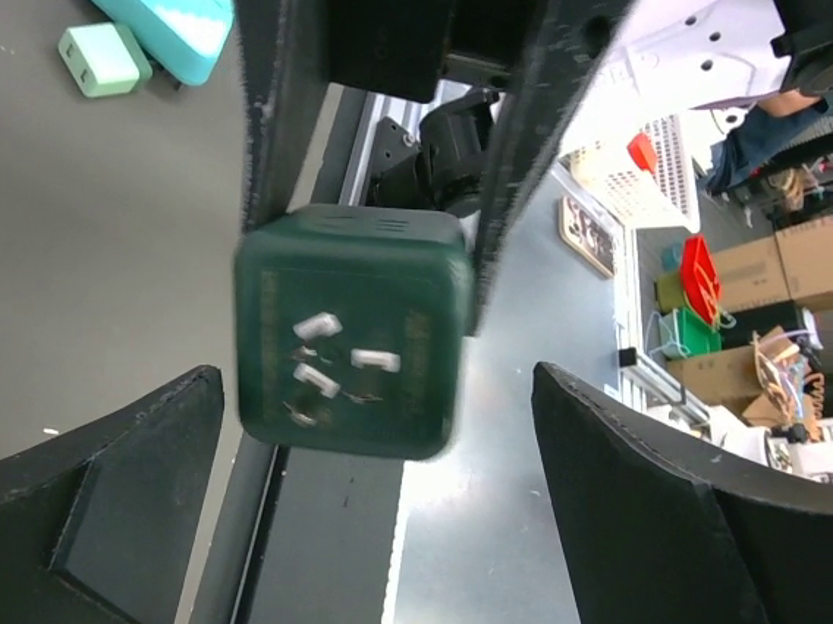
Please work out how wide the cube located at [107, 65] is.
4.8 cm
